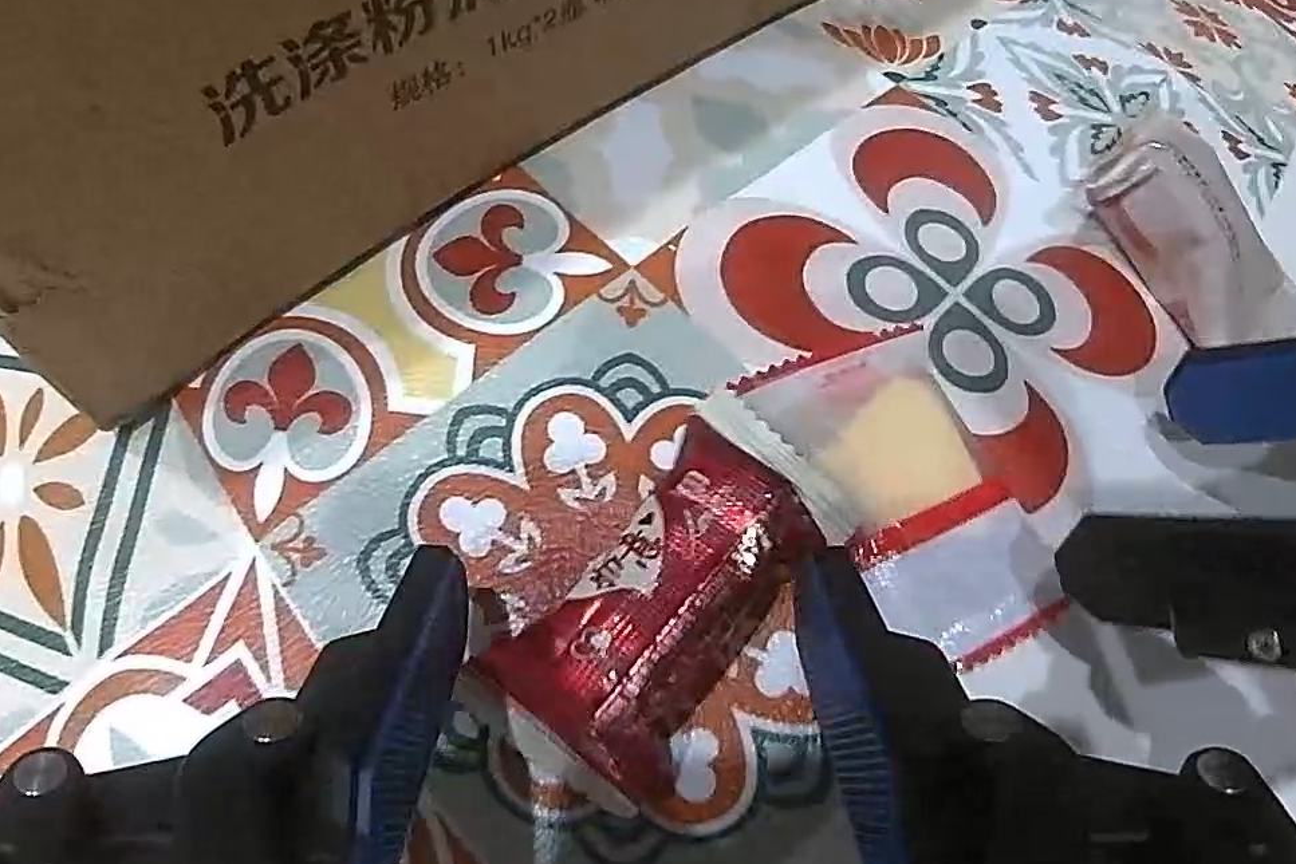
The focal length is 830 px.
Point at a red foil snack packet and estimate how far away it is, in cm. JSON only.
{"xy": [656, 607], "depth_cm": 11.3}
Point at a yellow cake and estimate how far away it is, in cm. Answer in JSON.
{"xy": [890, 446], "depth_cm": 13.4}
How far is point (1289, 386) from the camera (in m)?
0.11
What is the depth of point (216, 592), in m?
0.13
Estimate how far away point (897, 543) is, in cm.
12.6
